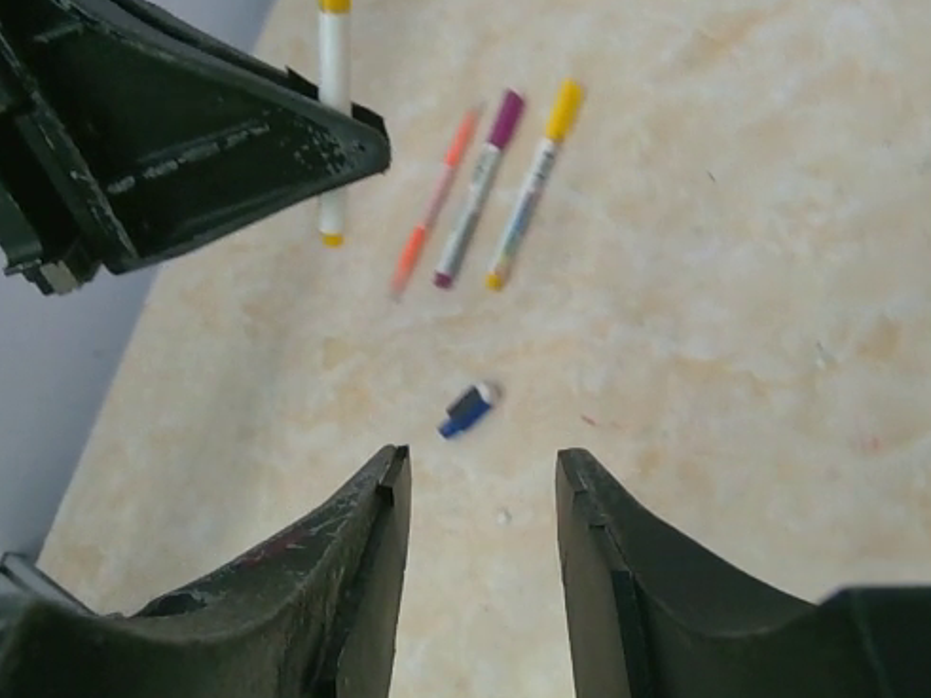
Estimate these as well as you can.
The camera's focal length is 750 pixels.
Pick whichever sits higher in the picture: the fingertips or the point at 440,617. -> the fingertips
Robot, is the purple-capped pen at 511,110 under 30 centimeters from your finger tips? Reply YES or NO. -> NO
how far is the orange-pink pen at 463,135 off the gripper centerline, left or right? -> left: 2.3 centimeters
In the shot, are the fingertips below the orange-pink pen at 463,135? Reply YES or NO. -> YES
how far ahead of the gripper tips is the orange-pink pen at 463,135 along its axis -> 37.3 centimeters
